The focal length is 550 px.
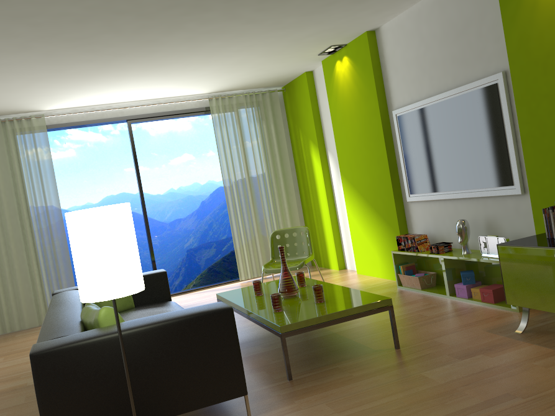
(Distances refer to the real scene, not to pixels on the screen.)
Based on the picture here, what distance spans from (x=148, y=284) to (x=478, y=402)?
316cm

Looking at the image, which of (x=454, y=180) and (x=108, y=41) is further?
(x=454, y=180)

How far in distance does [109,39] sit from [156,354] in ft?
9.36

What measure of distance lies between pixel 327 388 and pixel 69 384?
1430 mm

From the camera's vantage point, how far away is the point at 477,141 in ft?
14.9

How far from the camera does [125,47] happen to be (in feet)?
15.7

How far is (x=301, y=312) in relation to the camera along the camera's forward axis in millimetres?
3720

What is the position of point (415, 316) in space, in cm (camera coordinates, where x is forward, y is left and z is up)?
(444, -110, -87)

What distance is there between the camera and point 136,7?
3899 millimetres

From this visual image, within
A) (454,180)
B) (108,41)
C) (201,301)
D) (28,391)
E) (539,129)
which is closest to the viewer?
(539,129)

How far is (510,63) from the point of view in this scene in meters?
3.99

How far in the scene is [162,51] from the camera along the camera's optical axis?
201 inches

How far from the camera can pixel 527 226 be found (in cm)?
425

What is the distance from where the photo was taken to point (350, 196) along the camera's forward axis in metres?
6.60

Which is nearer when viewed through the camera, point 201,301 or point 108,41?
point 108,41

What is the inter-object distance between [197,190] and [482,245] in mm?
9868

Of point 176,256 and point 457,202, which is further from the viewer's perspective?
point 176,256

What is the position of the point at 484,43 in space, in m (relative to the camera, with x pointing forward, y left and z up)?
(4.33, -1.61, 1.28)

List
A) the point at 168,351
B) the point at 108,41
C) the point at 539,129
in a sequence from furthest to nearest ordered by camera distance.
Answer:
the point at 108,41 → the point at 539,129 → the point at 168,351

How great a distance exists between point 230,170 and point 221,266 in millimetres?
6461

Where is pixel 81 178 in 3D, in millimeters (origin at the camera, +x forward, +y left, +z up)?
(12839, 4600, 693)

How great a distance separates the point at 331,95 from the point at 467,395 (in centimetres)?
445

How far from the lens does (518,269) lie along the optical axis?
356 cm
